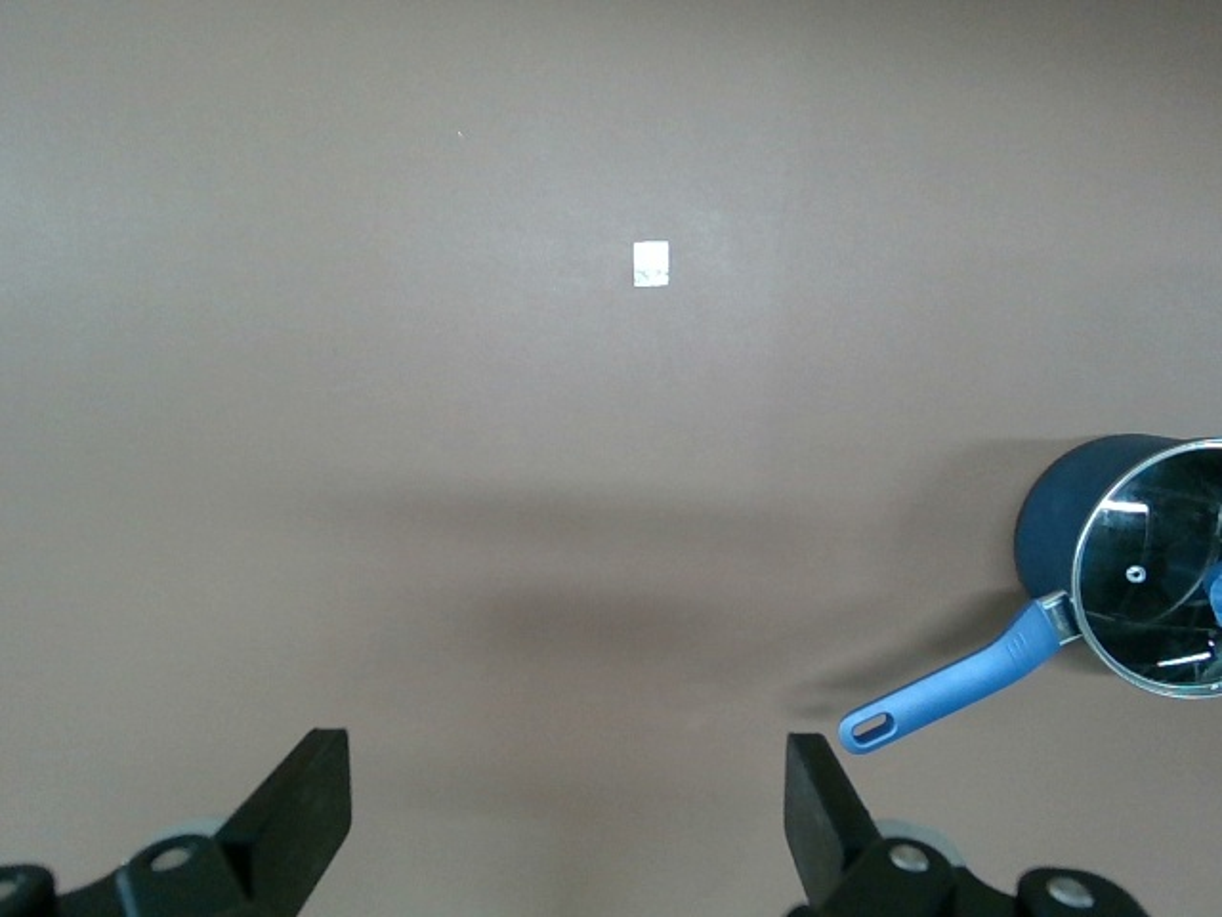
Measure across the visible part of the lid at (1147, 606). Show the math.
True size ~ 14.8 cm
Edges: (1147, 461), (1147, 686)
Size in the image = 686 - 461 = 225 px
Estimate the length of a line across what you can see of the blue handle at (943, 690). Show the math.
True size ~ 15.8 cm
Edges: (848, 749), (1053, 623)
Size in the image = sqrt((1053 - 848)**2 + (749 - 623)**2) = 241 px
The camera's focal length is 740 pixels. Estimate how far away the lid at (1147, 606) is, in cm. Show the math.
Depth = focal length * true size / size in the image = 740 * 14.8 / 225 = 48.7 cm
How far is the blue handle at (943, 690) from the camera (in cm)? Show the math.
Depth = focal length * true size / size in the image = 740 * 15.8 / 241 = 48.5 cm
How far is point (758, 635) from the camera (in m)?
0.565
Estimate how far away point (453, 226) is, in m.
0.521
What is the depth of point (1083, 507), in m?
0.485
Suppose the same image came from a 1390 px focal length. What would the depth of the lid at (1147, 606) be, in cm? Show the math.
Depth = focal length * true size / size in the image = 1390 * 14.8 / 225 = 91.4 cm
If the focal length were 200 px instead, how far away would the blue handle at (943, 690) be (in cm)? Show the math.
Depth = focal length * true size / size in the image = 200 * 15.8 / 241 = 13.1 cm
